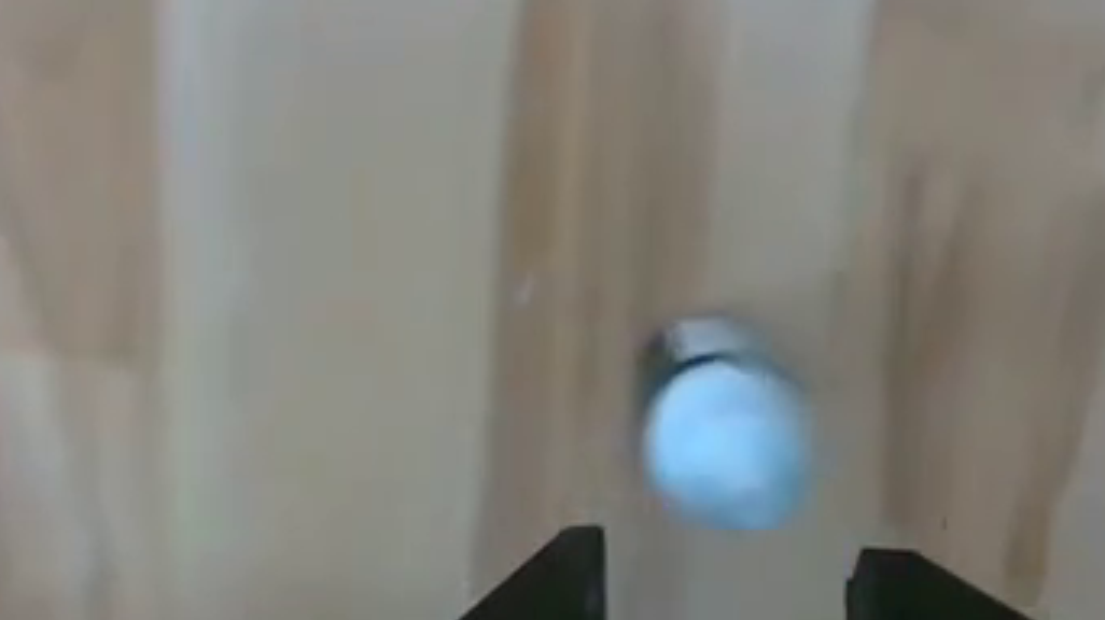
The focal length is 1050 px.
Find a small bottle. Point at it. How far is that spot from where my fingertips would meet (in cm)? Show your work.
Where the fingertips would meet: at (742, 580), depth ≈ 11.0 cm
Small bottle: at (725, 408), depth ≈ 13.6 cm
Ahead = object depth - fingertip depth = 13.6 - 11.0 = 2.6 cm
Right of the fingertips ≈ 0.0 cm
Down from the fingertips ≈ -1.8 cm
Distance = sqrt(ahead^2 + right^2 + down^2) = sqrt(2.6^2 + 0.0^2 + (-1.8)^2) = 3.2 cm
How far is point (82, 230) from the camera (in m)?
0.14
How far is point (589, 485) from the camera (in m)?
0.15
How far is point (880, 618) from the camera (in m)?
0.10
